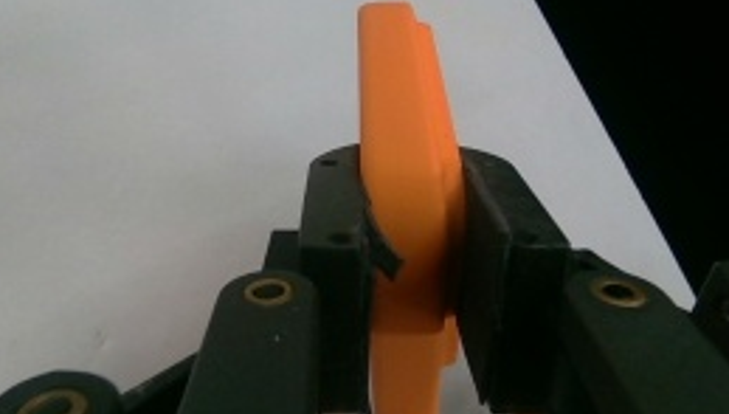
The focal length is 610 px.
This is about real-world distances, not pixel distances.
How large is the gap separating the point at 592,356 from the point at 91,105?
0.19 meters

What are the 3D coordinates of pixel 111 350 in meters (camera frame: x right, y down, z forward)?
(-0.080, 0.045, 0.189)

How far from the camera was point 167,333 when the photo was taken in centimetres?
20.3

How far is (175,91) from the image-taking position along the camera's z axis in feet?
0.77

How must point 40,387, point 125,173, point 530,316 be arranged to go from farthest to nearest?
1. point 125,173
2. point 530,316
3. point 40,387

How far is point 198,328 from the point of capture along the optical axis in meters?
0.21

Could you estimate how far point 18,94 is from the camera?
0.19 meters

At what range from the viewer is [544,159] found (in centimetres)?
40.6

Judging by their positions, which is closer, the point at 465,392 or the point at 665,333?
the point at 665,333

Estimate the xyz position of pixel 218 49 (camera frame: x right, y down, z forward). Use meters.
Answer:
(-0.062, -0.067, 0.256)

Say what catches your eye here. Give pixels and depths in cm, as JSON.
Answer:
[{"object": "case", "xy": [395, 94], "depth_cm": 11.6}]

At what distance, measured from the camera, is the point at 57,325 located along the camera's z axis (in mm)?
181

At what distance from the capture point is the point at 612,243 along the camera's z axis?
0.43 metres

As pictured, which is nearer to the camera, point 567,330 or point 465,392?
point 567,330

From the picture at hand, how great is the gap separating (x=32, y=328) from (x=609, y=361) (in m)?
0.17

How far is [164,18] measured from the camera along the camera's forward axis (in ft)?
0.80

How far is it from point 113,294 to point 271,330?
148 mm

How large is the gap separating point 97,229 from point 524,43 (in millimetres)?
339
